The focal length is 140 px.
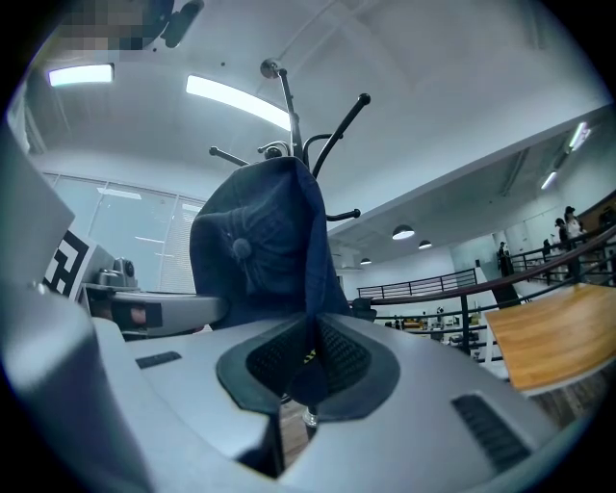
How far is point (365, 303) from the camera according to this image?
155.4 centimetres

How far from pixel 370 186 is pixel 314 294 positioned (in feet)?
7.067

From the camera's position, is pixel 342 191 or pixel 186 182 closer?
pixel 186 182

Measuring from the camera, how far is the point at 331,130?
71.69 inches

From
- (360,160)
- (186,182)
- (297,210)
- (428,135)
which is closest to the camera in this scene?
(297,210)

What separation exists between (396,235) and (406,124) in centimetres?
197.6

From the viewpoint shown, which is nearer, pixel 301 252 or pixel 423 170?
pixel 301 252

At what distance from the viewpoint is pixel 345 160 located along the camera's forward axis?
7.257 ft

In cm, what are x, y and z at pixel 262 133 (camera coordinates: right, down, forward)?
(-63.1, -148.0, 161.6)

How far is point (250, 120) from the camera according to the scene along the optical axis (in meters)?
1.421

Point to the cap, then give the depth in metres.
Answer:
[257, 253], 0.118 metres

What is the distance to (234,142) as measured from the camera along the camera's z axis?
5.414 ft

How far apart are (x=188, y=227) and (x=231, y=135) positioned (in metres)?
1.328

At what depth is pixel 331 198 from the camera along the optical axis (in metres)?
2.531

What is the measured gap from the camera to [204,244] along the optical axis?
0.391 feet

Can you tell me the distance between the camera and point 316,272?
0.111 m

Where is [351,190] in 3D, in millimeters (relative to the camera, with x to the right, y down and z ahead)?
(664, -851, 2165)

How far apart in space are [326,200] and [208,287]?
2.675 meters
